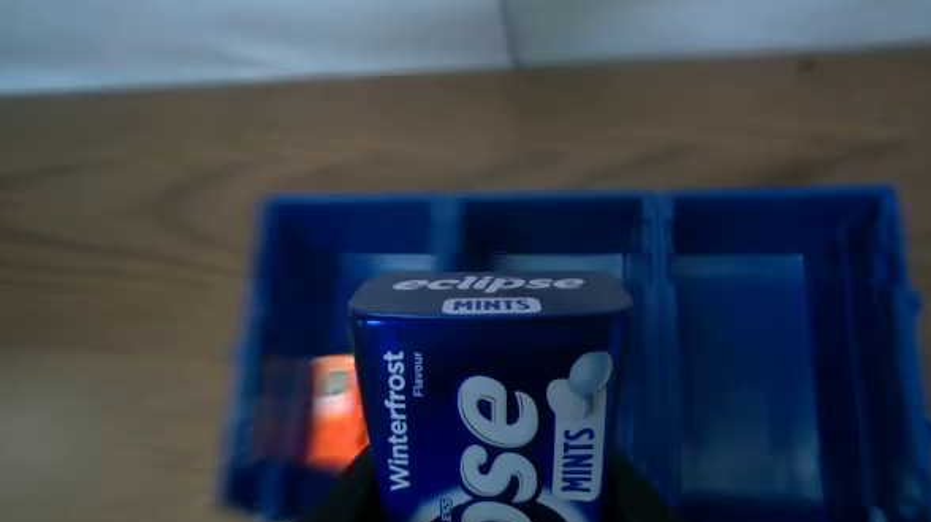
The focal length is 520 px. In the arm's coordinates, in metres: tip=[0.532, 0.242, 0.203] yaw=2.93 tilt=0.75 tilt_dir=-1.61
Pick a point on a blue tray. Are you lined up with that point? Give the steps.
Blue tray: pixel (776, 432)
Going straight down, the gripper lands at: (505, 448)
Error right in the image: about 0.114 m
Error up in the image: about 0.001 m
Image right, in the arm's axes = (cos(yaw), sin(yaw)) = (cos(2.93), sin(2.93)) = (-0.978, 0.210)
Image up, in the arm's axes = (-sin(yaw), cos(yaw)) = (-0.210, -0.978)
Move = error right * image right + error up * image up = 0.114 * (-0.978, 0.210) + 0.001 * (-0.210, -0.978) = (-0.112, 0.023) m
Target = tip + move = (0.532, 0.242) + (-0.112, 0.023) = (0.420, 0.265) m
Length of the move = sqrt((-0.112)^2 + 0.023^2) = 0.114 m
Lined up (within 0.02 m)? 0.114 >= 0.02, so no
